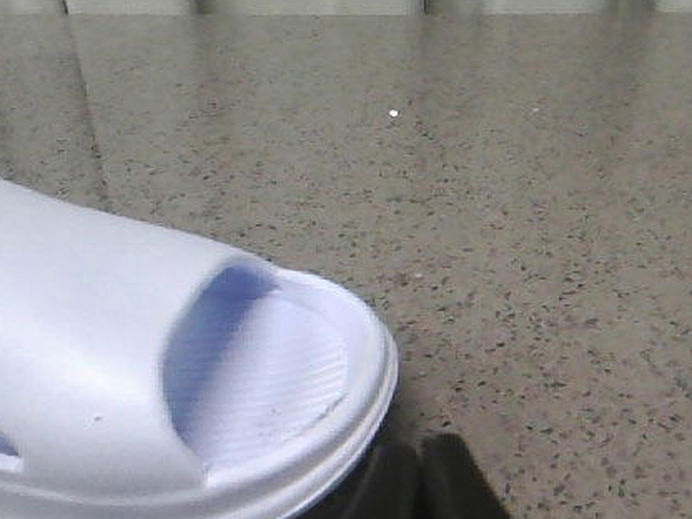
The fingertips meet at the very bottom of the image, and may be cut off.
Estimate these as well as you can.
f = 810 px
The estimated depth of the slipper from the camera is 6.7 inches.
Centering the tool tip on the slipper calls for a sideways translation of 2.6 inches left.
